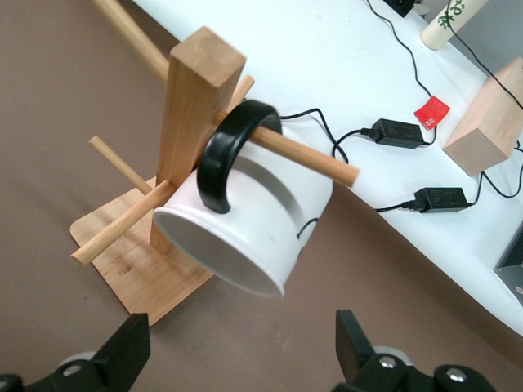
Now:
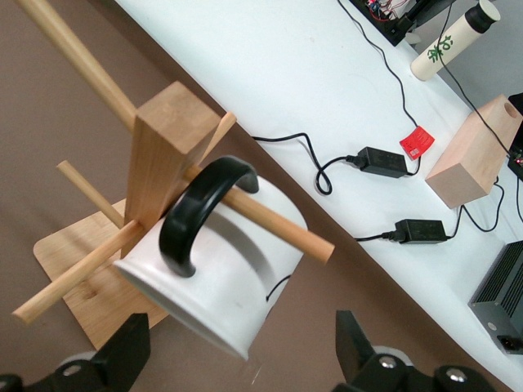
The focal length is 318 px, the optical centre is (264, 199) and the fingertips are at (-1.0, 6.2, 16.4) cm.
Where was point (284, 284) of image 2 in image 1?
[313, 227]
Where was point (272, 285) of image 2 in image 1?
[302, 224]
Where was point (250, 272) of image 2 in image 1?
[281, 210]
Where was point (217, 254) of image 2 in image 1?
[250, 193]
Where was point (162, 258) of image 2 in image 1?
[200, 197]
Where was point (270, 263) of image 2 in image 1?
[298, 203]
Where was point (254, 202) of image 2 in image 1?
[281, 137]
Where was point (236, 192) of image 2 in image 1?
[263, 131]
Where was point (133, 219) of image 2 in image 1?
[165, 179]
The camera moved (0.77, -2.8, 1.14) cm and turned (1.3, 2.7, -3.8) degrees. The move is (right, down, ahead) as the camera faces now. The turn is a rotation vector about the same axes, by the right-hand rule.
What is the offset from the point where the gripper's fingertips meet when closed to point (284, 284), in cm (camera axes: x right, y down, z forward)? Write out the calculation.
In image 1: (313, 227)
Lens distortion: small
Without the rotation = (313, 227) rotated by (-1.3, -2.7, 3.8) degrees = (296, 237)
Shift in y = 237 − 284 = -47 px
Pixels from centre = 237 − 199 = 38 px
Depth = (focal length × move down − pixels from centre × move ahead) / shift = (318 × (-2.8) − 38 × 1.14) / (-47) = (-890.4 − 43.32) / (-47) = -933.72 / (-47) = 19.9 cm
Right of the camera = (x − centre x) × depth / focal length = (284 − 264) × 19.9 / 318 = 1.3 cm
Down from the camera = (y − centre y) × depth / focal length = (284 − 199) × 19.9 / 318 = 5.3 cm
Offset = (right, down, depth) − fingertips = (1.3, 5.3, 19.9) − (-1.0, 6.2, 16.4) = (2.3, -0.9, 3.5) cm
Between the fingers? no
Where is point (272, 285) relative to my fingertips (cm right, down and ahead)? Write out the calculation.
In image 1: (302, 224)
Lens distortion: small
Without the rotation = (302, 224) rotated by (-1.3, -2.7, 3.8) degrees = (285, 233)
Shift in y = 233 − 285 = -52 px
Pixels from centre = 233 − 199 = 34 px
Depth = (focal length × move down − pixels from centre × move ahead) / shift = (318 × (-2.8) − 34 × 1.14) / (-52) = (-890.4 − 38.76) / (-52) = -929.16 / (-52) = 17.9 cm
Right of the camera = (x − centre x) × depth / focal length = (272 − 264) × 17.9 / 318 = 0.5 cm
Down from the camera = (y − centre y) × depth / focal length = (285 − 199) × 17.9 / 318 = 4.8 cm
Offset = (right, down, depth) − fingertips = (0.5, 4.8, 17.9) − (-1.0, 6.2, 16.4) = (1.5, -1.4, 1.5) cm
Between the fingers? no
